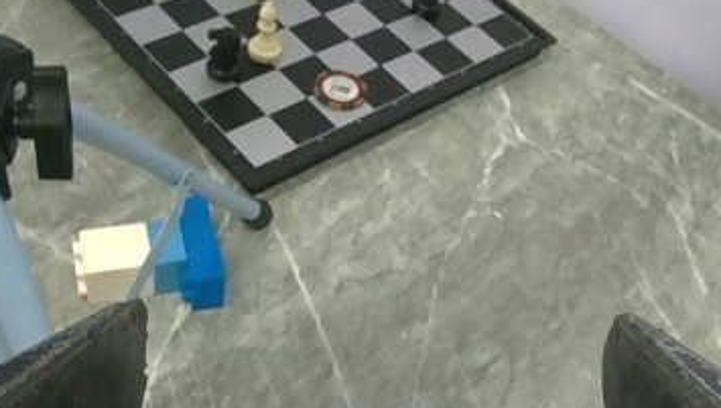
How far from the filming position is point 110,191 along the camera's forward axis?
0.584m

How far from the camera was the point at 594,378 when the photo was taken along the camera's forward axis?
1.785 feet

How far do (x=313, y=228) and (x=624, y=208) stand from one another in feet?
0.775

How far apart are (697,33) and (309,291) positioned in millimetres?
450

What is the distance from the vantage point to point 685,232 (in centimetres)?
64.1

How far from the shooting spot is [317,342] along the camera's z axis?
1.743ft

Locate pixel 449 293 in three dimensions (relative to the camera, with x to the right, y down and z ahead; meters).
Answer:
(0.059, 0.059, 0.571)

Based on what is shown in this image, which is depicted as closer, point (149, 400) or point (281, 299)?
point (149, 400)

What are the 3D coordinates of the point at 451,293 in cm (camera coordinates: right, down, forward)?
(6.0, 5.9, 57.1)

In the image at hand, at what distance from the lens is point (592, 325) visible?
570 millimetres

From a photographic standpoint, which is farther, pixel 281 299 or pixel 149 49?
pixel 149 49

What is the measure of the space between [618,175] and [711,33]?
193 mm

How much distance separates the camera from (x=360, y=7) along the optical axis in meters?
0.727

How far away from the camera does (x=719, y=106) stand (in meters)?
0.773

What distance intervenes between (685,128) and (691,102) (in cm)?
3.8

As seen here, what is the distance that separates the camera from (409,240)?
59.6 cm

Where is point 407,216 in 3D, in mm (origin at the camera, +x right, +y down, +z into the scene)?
(33, 9, 611)

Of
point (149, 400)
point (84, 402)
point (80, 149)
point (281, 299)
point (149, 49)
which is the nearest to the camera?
point (84, 402)

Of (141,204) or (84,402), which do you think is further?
(141,204)

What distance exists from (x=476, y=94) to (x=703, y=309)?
245 mm

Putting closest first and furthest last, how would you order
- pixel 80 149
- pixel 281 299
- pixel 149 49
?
pixel 281 299 < pixel 80 149 < pixel 149 49

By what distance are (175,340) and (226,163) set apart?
130 mm

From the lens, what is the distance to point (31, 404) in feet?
0.347
